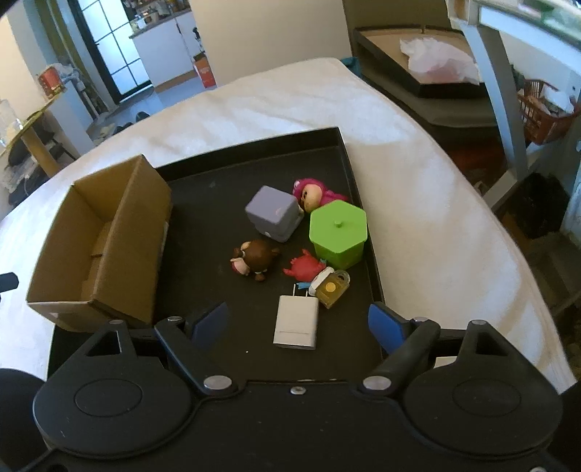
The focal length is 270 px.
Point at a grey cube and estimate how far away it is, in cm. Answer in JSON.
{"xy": [272, 212], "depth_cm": 25.2}
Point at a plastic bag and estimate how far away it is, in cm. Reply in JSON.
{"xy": [439, 62], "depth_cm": 39.6}
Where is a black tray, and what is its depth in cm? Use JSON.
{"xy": [254, 160], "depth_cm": 35.8}
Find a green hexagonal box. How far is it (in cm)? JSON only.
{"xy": [338, 232], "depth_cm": 22.3}
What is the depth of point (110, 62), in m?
1.97
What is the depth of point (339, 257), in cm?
21.9
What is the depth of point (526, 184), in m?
0.45
